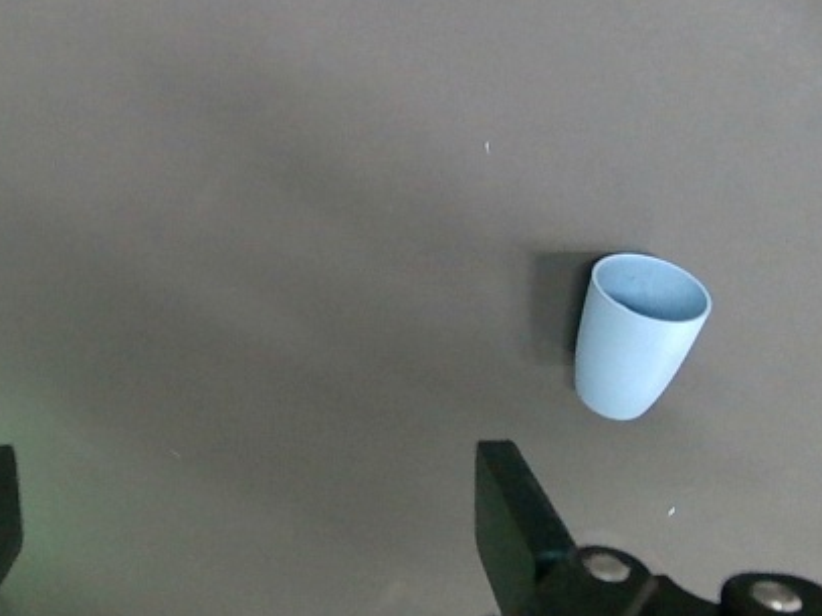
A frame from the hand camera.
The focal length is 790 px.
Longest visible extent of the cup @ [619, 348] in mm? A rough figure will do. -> About 119 mm.
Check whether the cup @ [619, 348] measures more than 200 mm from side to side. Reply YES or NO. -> NO
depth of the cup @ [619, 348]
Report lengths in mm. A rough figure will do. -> About 534 mm.
